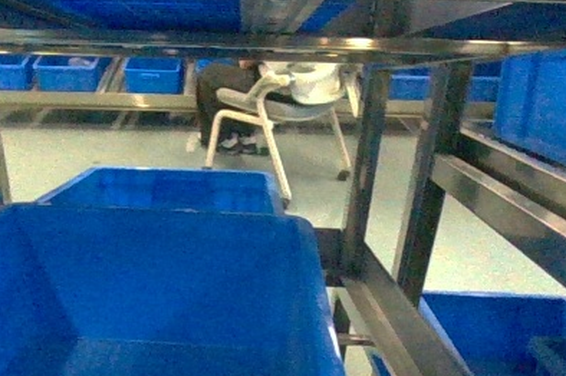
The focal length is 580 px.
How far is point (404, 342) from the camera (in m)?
0.76
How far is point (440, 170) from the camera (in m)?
0.94
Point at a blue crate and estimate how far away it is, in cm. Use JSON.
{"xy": [107, 187], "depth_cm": 104.6}
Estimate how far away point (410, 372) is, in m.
0.69
